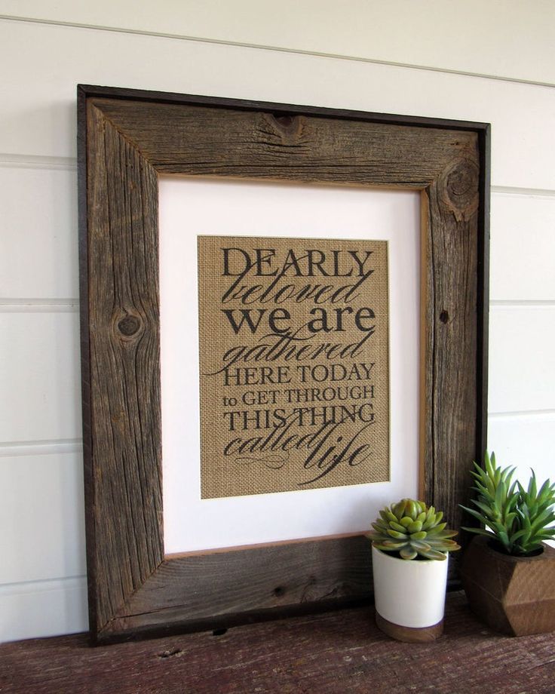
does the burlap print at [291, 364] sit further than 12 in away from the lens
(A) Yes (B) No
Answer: (A)
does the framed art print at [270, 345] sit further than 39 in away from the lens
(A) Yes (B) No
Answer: (B)
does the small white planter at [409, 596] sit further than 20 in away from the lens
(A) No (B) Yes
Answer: (B)
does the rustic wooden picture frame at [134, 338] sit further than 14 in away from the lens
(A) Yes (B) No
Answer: (A)
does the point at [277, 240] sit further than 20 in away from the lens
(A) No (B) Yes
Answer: (B)
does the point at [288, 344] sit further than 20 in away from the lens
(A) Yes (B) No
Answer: (A)
